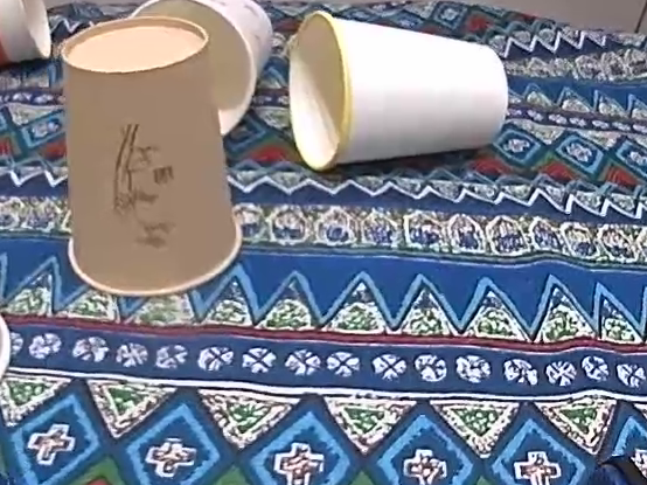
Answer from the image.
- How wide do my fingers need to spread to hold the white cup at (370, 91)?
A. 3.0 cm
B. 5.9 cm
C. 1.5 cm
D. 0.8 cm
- B
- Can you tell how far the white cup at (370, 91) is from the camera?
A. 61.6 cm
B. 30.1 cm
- B
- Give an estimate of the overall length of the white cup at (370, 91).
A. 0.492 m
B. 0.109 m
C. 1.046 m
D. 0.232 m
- B
